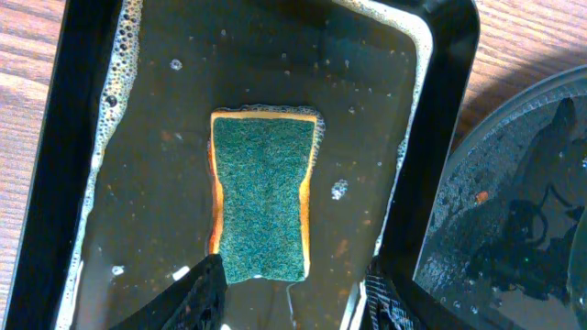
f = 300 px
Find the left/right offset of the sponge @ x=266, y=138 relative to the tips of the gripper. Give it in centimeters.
left 1.4 cm
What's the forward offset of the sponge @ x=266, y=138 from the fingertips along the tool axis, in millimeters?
68 mm
